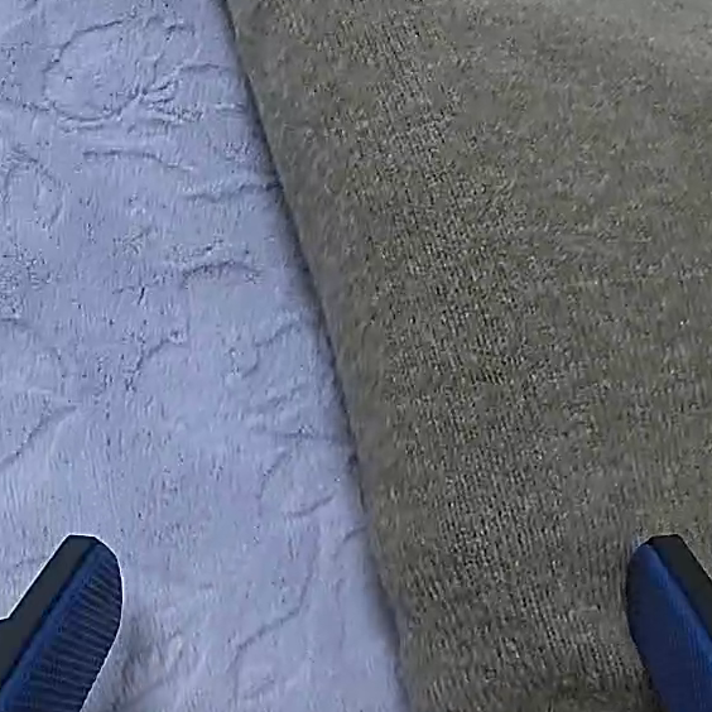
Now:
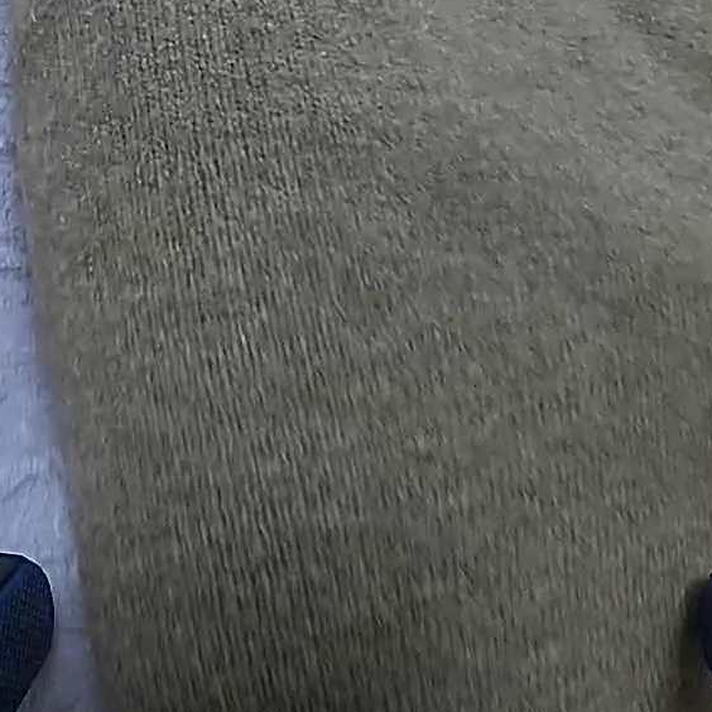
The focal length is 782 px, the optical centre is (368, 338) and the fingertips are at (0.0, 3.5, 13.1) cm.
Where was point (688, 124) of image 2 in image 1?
out of view
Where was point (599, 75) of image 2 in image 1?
out of view
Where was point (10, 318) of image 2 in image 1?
[259, 219]
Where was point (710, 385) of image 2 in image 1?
out of view
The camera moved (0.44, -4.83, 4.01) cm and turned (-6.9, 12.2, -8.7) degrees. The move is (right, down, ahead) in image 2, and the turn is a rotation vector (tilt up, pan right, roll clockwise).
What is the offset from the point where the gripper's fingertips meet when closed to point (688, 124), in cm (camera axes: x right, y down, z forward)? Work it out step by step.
In image 1: out of view, so can't triangulate
Estimated depth: about 12.9 cm
Right of the camera: about 5.8 cm
Down from the camera: about -3.9 cm
Offset = (right, down, depth) - fingertips = (5.8, -3.9, 12.9) - (0.0, 3.5, 13.1) = (5.8, -7.4, -0.2) cm
Between the fingers? no
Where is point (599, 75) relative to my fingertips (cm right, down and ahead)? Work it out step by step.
In image 1: out of view, so can't triangulate
Estimated depth: about 12.1 cm
Right of the camera: about 3.8 cm
Down from the camera: about -4.4 cm
Offset = (right, down, depth) - fingertips = (3.8, -4.4, 12.1) - (0.0, 3.5, 13.1) = (3.8, -7.9, -1.0) cm
Between the fingers? no
